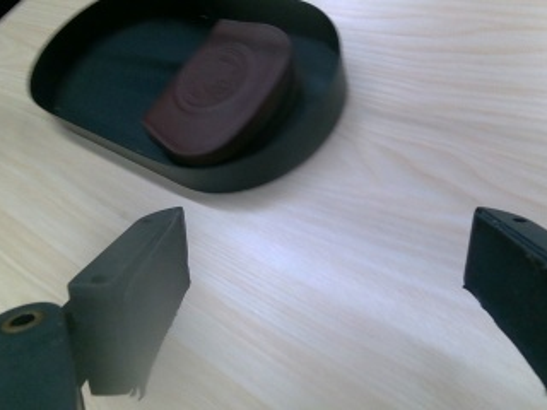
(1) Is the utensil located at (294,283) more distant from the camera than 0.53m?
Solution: I can't find the utensil in this picture.
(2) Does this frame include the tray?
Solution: yes
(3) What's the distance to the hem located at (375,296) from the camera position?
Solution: I can't see the hem here.
